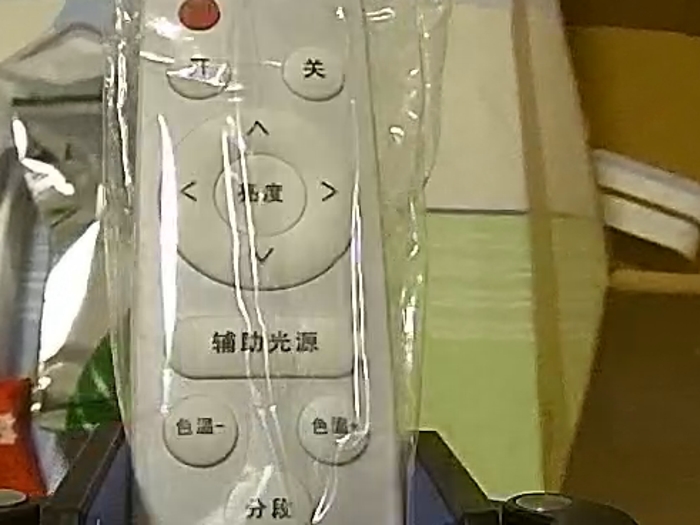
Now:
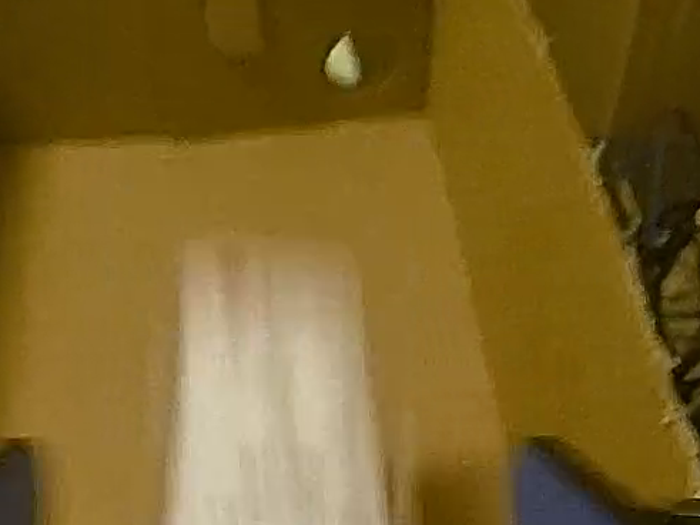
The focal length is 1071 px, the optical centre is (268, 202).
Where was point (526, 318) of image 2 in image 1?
out of view
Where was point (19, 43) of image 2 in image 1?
out of view
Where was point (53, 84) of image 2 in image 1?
out of view
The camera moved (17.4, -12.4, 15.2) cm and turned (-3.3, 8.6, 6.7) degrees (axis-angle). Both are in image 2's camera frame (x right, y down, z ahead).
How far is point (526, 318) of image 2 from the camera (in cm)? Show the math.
Same point in image 1: out of view, so can't triangulate
Estimated depth ≈ 29.3 cm
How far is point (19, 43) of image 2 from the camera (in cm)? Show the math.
Same point in image 1: out of view, so can't triangulate
Estimated depth ≈ 39.6 cm
